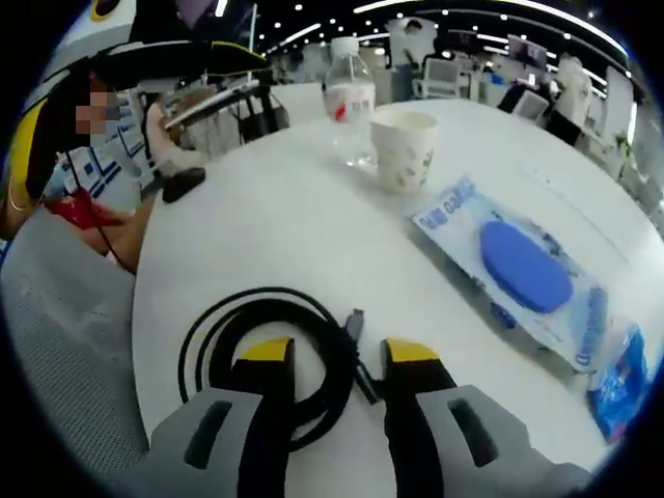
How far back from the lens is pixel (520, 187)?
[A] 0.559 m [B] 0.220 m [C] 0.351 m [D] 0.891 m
B
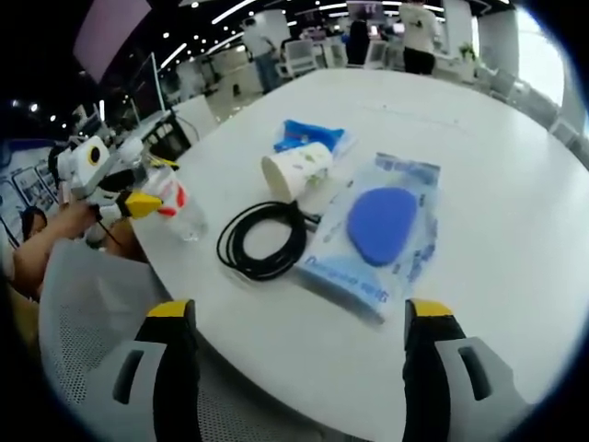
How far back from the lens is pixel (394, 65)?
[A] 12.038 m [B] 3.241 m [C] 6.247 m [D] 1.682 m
D
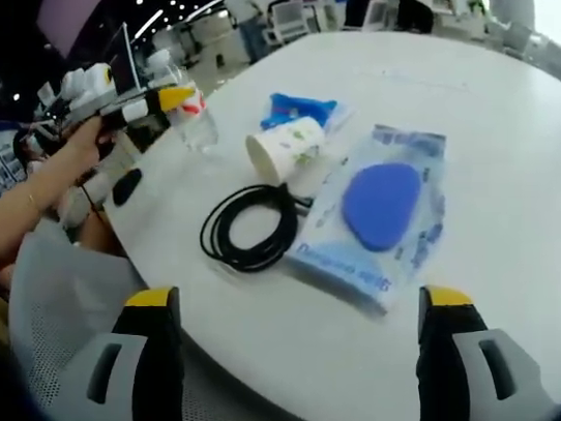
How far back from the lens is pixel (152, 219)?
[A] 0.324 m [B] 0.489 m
A
